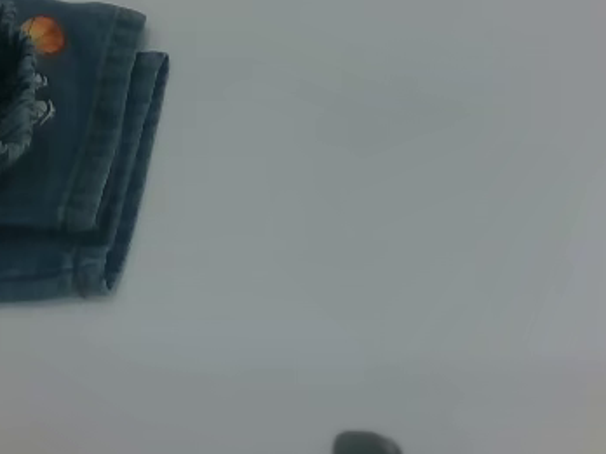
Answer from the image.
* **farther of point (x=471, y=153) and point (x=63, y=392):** point (x=471, y=153)
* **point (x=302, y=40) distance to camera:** 65.6 cm
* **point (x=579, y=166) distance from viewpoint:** 59.5 cm
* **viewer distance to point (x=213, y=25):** 66.4 cm
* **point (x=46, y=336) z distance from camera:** 50.5 cm
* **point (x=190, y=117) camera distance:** 60.7 cm
